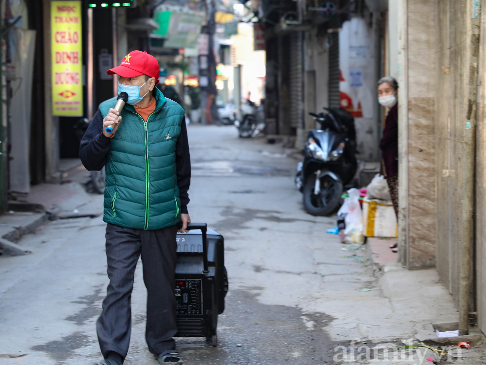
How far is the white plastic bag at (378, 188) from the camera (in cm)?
687.9
